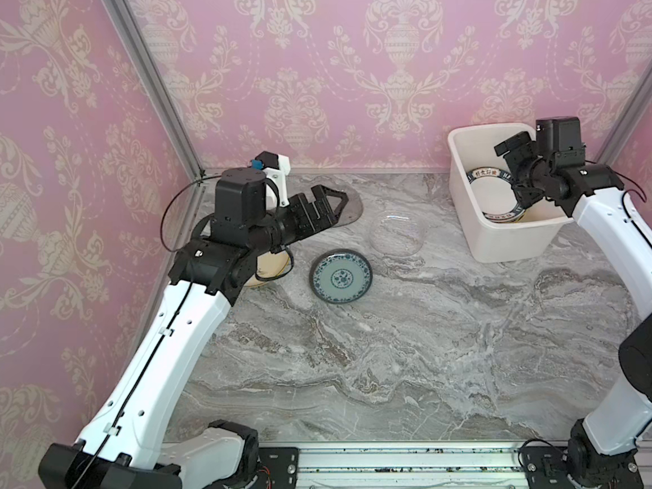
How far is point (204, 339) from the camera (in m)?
0.481
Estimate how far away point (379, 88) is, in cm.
106.0
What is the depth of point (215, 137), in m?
1.182
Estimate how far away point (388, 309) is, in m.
0.960
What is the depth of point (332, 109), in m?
1.107
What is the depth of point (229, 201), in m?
0.523
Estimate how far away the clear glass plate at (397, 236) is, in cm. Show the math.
Edge pixels: (380, 253), (414, 219)
True span ≈ 13.2 cm
Apparent span = √((414 - 380)² + (253 - 219)²) = 48 px
Focal length ≈ 420 px
Depth = focal length × true span / apparent span = 420 × 13.2 / 48 = 115.5 cm
